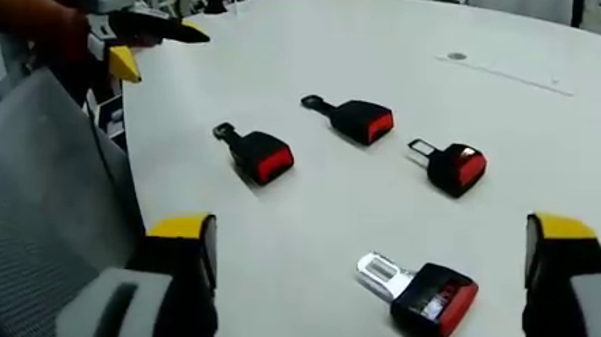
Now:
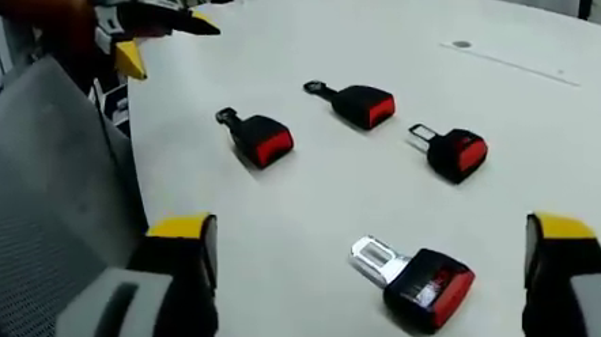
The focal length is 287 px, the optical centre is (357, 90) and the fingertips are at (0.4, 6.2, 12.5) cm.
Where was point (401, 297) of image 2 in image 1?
[409, 311]
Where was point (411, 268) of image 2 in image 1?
[417, 282]
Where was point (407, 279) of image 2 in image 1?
[413, 293]
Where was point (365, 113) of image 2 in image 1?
[364, 128]
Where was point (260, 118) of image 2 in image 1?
[259, 135]
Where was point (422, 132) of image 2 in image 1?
[421, 147]
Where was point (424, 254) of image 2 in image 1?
[429, 269]
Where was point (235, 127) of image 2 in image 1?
[234, 143]
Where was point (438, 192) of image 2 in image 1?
[438, 206]
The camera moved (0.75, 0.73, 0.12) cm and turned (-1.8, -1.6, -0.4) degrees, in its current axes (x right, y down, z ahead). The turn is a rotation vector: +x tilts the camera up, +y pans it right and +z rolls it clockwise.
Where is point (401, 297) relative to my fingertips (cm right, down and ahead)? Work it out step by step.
In image 1: (409, 311)
Lens distortion: too large to triangulate
Estimated depth ≈ 13.4 cm
Right of the camera ≈ 2.6 cm
Down from the camera ≈ 12.2 cm
Offset = (right, down, depth) - fingertips = (2.6, 12.2, 13.4) - (0.4, 6.2, 12.5) = (2.2, 6.0, 0.9) cm
Is that point where the fingertips would close? no
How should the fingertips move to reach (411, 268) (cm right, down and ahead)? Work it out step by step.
In image 1: (417, 282)
Lens distortion: too large to triangulate
Estimated depth ≈ 15.1 cm
Right of the camera ≈ 3.3 cm
Down from the camera ≈ 11.1 cm
Offset = (right, down, depth) - fingertips = (3.3, 11.1, 15.1) - (0.4, 6.2, 12.5) = (2.9, 4.9, 2.6) cm
Is that point where the fingertips would close? no
